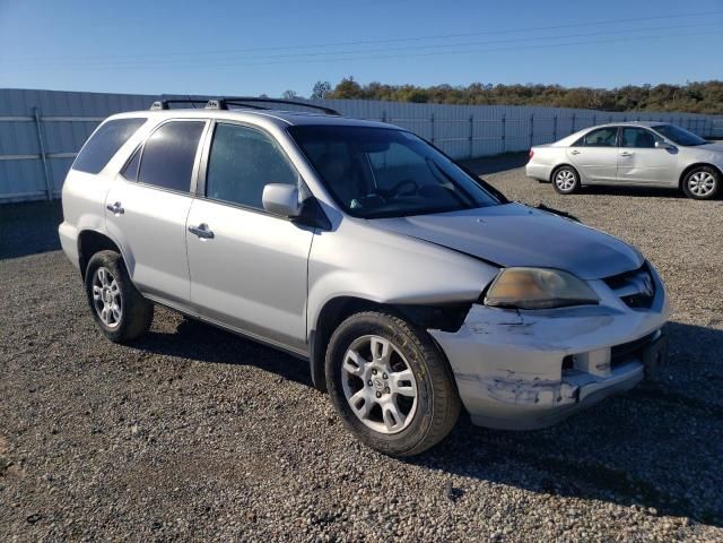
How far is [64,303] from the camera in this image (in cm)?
610

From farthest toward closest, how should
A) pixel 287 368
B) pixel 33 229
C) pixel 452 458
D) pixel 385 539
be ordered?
pixel 33 229, pixel 287 368, pixel 452 458, pixel 385 539

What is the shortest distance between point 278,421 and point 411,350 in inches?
43.9

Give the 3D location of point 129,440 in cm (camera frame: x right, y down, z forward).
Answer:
(-130, 95, 341)

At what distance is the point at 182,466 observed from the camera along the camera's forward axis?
314cm

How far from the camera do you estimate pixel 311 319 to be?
334cm

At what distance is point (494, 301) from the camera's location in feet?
9.14

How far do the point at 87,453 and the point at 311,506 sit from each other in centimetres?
135

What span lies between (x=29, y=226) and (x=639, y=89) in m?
83.9

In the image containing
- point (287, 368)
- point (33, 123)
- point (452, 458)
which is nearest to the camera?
point (452, 458)

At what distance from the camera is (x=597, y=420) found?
3.51 meters

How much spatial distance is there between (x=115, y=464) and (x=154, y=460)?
19cm

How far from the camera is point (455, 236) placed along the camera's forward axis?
10.3 ft

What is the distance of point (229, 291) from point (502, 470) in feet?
6.27

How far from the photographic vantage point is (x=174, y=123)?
14.6ft

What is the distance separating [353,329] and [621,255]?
152cm

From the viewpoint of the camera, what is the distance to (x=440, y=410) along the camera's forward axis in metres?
2.89

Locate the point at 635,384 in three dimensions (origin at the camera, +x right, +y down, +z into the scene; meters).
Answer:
(1.37, 0.56, 3.04)

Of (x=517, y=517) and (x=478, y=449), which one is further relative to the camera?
(x=478, y=449)

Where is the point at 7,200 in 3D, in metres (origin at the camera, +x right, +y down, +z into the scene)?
(-7.48, -1.49, 12.80)

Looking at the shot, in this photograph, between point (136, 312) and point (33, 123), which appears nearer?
point (136, 312)

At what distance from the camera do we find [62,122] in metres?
13.5

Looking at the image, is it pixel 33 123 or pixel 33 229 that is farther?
pixel 33 123
